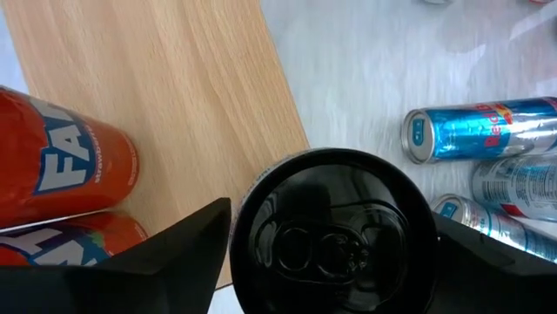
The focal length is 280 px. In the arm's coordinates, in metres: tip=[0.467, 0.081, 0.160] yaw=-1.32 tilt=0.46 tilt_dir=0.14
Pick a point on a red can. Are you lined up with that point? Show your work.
Red can: pixel (68, 160)
Spot straight below the gripper: (307, 209)
Error right in the picture: about -0.108 m
Error up in the picture: about 0.021 m
Picture right, in the arm's axes = (cos(yaw), sin(yaw)) = (cos(-1.32), sin(-1.32)) = (0.248, -0.969)
Picture up, in the arm's axes = (-sin(yaw), cos(yaw)) = (0.969, 0.248)
Move = error right * picture right + error up * picture up = -0.108 * (0.248, -0.969) + 0.021 * (0.969, 0.248) = (-0.006, 0.110) m
Target = tip + move = (0.467, 0.081) + (-0.006, 0.110) = (0.461, 0.191) m
Length of the move = sqrt((-0.006)^2 + 0.110^2) = 0.110 m
Lined up (within 0.02 m)? 0.110 >= 0.02, so no
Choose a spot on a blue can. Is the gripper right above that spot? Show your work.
Blue can: pixel (499, 129)
Spot straight below the gripper: (307, 209)
Error right in the picture: about 0.183 m
Error up in the picture: about 0.059 m
Picture right, in the arm's axes = (cos(yaw), sin(yaw)) = (cos(-1.32), sin(-1.32)) = (0.248, -0.969)
Picture up, in the arm's axes = (-sin(yaw), cos(yaw)) = (0.969, 0.248)
Move = error right * picture right + error up * picture up = 0.183 * (0.248, -0.969) + 0.059 * (0.969, 0.248) = (0.103, -0.163) m
Target = tip + move = (0.467, 0.081) + (0.103, -0.163) = (0.570, -0.082) m
Length of the move = sqrt(0.103^2 + (-0.163)^2) = 0.193 m
Lined up (within 0.02 m)? 0.193 >= 0.02, so no
